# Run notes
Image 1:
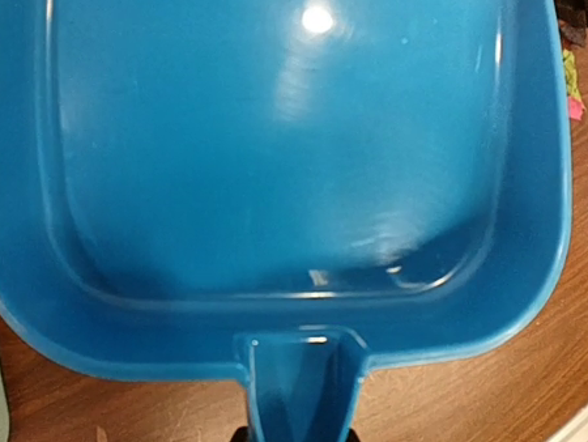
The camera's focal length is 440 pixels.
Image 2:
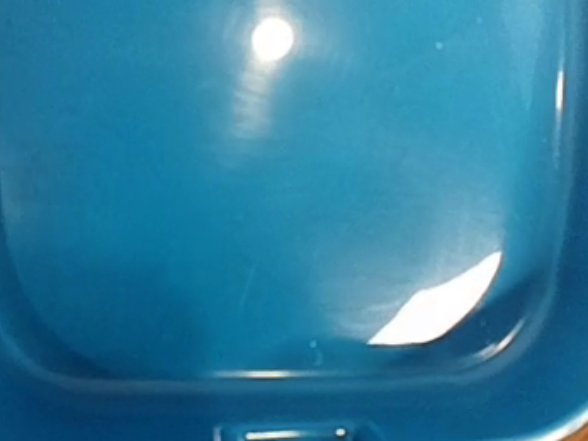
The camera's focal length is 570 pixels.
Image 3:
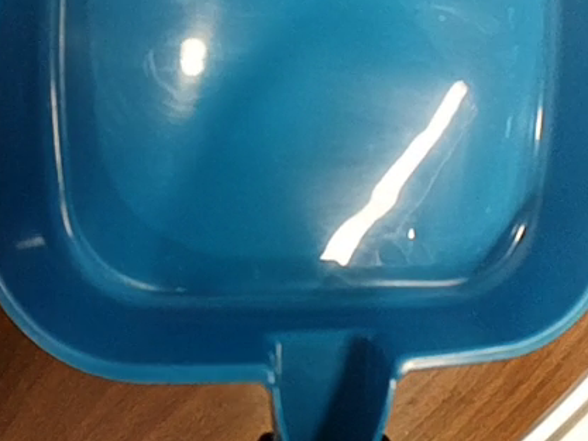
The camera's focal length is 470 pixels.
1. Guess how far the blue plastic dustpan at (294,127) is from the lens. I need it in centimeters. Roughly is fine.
9
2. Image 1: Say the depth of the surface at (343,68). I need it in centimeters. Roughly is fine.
9
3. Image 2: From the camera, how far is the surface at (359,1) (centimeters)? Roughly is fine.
9
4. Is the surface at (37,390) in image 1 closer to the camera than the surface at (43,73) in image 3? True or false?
False
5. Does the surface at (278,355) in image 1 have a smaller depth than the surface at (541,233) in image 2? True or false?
True
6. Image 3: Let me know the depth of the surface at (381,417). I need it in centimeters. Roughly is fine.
7
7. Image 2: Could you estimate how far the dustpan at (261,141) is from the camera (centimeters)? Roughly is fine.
9
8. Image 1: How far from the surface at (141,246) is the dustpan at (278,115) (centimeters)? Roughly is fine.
4
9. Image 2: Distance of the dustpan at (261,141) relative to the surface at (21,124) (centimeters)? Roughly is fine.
4
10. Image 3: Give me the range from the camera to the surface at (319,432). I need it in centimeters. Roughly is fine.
8
